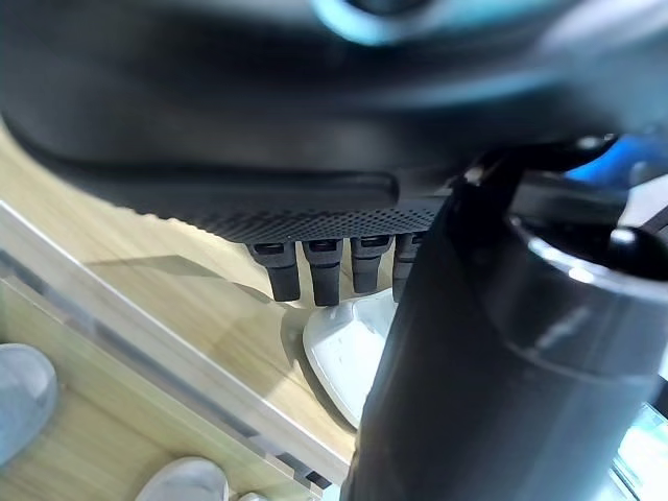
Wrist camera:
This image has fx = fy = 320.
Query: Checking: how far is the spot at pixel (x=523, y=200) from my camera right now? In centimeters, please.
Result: 5.1 centimeters
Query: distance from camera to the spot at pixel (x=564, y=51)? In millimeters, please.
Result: 43 millimeters
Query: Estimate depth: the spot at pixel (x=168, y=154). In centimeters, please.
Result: 5.5 centimeters
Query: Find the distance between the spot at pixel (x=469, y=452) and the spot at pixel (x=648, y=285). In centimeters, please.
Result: 3.9 centimeters
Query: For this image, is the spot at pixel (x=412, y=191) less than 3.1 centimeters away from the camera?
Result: no
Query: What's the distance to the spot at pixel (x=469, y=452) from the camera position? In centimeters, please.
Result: 5.7 centimeters
